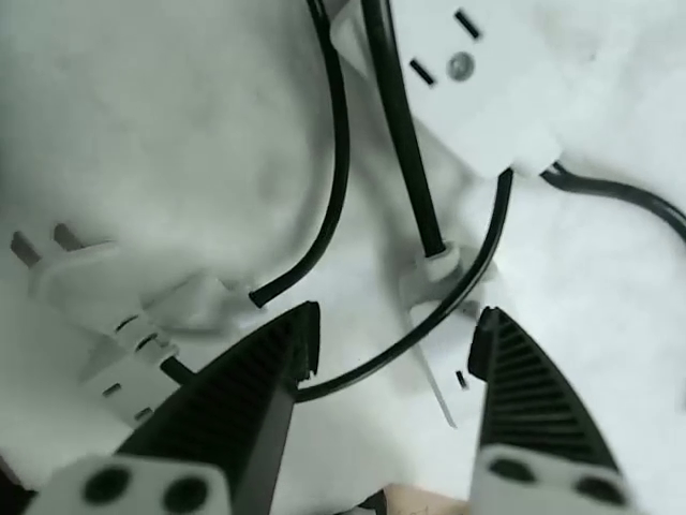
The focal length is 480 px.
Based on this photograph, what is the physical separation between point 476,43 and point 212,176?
73 mm

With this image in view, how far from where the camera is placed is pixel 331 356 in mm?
156

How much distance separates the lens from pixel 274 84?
118mm

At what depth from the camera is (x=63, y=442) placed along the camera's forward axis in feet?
0.568

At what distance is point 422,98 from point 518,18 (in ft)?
0.076

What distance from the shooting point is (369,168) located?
0.128 metres

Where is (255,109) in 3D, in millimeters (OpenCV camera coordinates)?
(-24, -37, 121)

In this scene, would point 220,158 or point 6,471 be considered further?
point 6,471

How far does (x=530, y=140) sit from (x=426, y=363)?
0.218 feet

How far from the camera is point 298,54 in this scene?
0.377 feet

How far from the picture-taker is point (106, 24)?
11.2cm

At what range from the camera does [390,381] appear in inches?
6.33

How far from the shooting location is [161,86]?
0.387ft

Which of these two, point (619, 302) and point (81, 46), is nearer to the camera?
point (81, 46)

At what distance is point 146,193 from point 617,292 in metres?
0.138

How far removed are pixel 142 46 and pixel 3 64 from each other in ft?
0.114

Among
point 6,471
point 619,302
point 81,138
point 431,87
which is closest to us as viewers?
point 431,87

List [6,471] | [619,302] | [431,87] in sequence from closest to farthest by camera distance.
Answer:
[431,87], [619,302], [6,471]

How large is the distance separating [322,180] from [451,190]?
0.035 meters

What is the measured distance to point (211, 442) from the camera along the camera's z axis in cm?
8.5

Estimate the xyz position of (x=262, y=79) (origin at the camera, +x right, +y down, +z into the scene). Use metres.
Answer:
(-0.022, -0.043, 0.117)

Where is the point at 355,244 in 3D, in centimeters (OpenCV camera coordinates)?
(0.1, -0.4, 13.8)

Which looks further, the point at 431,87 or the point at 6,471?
the point at 6,471
